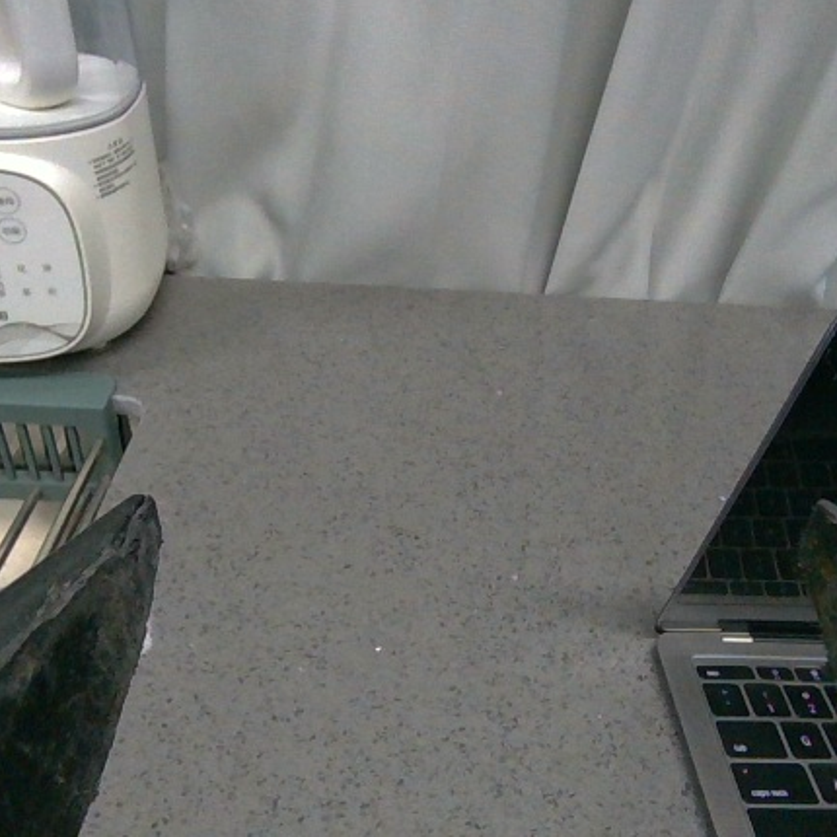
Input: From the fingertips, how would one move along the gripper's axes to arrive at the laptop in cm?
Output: Move 15.1 centimeters right, 23.6 centimeters down and 16.8 centimeters forward.
